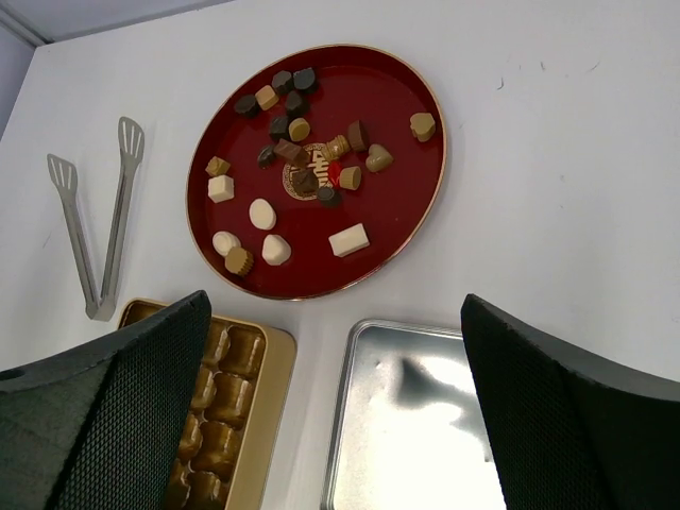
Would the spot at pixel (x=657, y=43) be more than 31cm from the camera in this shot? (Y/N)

Y

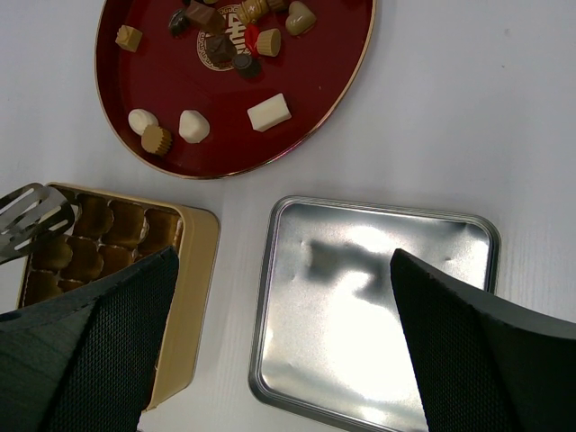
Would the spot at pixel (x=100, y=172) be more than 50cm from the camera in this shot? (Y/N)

N

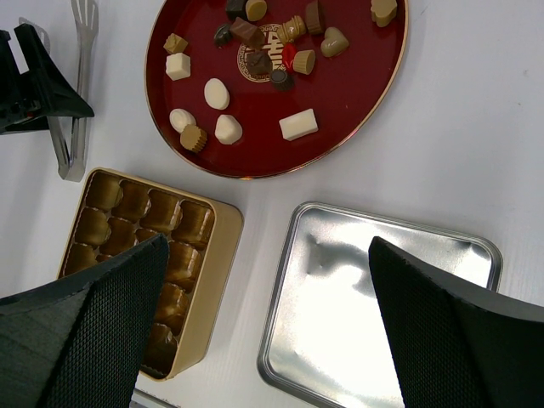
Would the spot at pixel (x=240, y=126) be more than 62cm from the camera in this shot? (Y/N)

N

